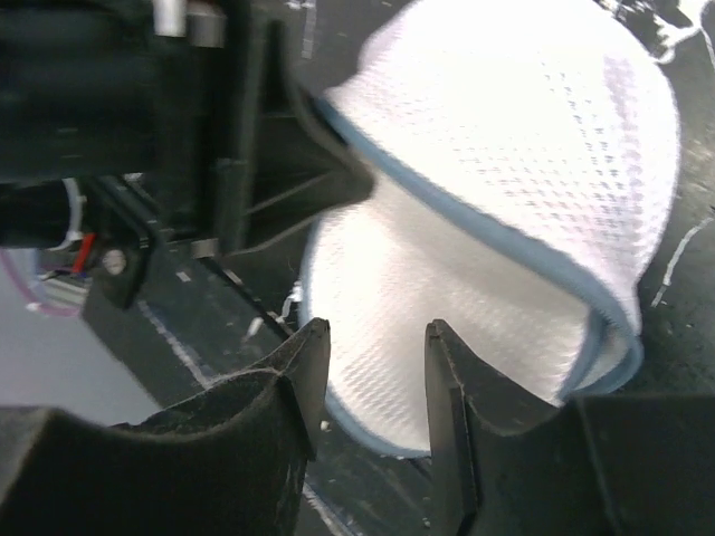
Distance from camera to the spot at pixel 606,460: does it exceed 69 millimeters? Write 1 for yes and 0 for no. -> 0
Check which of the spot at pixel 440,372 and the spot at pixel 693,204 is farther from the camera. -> The spot at pixel 693,204
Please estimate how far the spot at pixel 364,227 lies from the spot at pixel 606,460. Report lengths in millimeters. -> 198 millimeters
